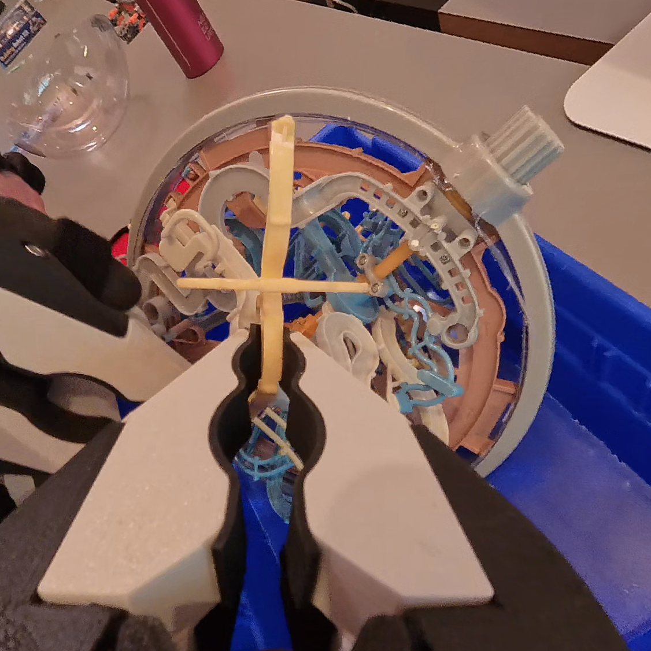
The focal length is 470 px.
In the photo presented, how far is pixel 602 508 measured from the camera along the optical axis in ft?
0.75

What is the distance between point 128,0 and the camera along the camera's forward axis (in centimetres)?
96.1

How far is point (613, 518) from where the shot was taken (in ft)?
0.74

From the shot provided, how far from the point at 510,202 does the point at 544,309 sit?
0.121 feet

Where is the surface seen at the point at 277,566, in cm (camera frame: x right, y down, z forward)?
(-2.9, 13.6, 24.6)

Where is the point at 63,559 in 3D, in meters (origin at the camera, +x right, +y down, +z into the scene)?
(-0.038, 0.034, 0.060)

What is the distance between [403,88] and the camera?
445 mm

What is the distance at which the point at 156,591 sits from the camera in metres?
0.06

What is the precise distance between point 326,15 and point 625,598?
0.59 m

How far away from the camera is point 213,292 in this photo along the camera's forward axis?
17.7cm

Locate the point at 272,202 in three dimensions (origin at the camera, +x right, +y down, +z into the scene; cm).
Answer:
(-1.6, -3.2, 12.7)

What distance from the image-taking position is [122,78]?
616 mm

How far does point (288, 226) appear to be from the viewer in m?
0.13

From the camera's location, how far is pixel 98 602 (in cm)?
5.5
